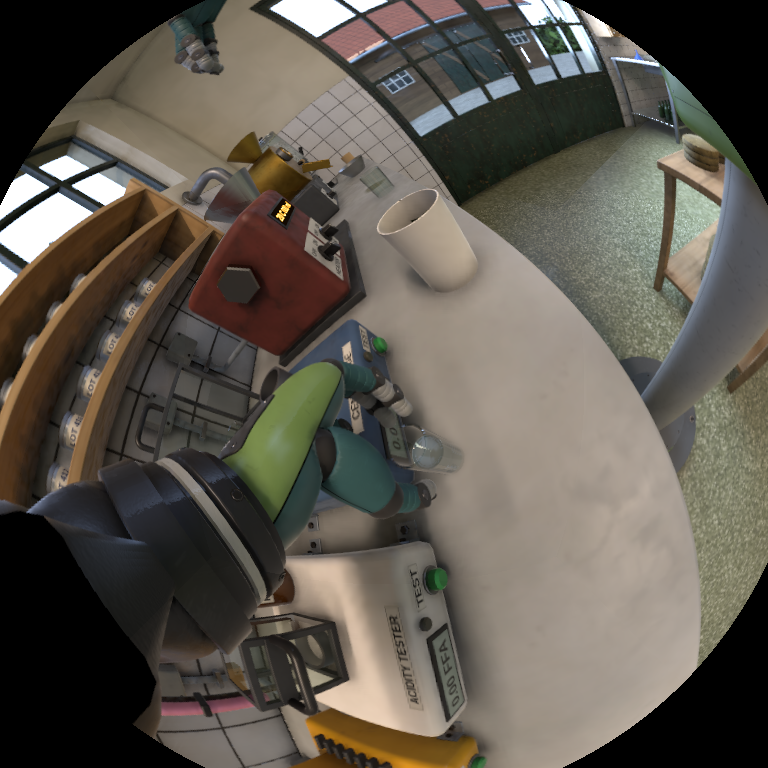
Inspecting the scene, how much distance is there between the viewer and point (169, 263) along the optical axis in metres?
0.564

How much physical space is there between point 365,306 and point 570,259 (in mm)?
1382

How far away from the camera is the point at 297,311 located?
447mm

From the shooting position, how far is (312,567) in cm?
21.1

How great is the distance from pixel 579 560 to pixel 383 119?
231.6 cm

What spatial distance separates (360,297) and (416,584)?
44.0cm

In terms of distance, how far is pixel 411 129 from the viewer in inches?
48.76

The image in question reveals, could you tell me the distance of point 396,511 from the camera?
0.117 m

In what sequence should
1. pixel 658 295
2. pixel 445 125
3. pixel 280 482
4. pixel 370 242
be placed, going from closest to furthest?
pixel 280 482
pixel 370 242
pixel 658 295
pixel 445 125

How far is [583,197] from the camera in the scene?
1.065 metres

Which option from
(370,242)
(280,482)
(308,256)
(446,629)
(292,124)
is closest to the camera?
(280,482)

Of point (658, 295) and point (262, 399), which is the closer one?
point (262, 399)

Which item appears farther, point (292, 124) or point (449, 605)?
point (292, 124)

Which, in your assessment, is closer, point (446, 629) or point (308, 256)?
point (446, 629)

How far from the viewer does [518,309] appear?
0.833 feet

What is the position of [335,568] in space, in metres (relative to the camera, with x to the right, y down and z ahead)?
(-0.046, 0.175, 0.195)

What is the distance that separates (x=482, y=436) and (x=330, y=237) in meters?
0.489

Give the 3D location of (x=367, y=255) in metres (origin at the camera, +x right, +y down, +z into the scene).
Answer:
(-0.037, -0.289, 0.525)

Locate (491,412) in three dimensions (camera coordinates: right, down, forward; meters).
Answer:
(0.106, 0.028, 0.236)

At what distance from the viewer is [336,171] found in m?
1.454

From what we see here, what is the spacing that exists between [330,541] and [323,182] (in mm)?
1383

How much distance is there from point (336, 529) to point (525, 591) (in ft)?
0.796

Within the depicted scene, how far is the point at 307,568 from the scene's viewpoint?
0.703 ft
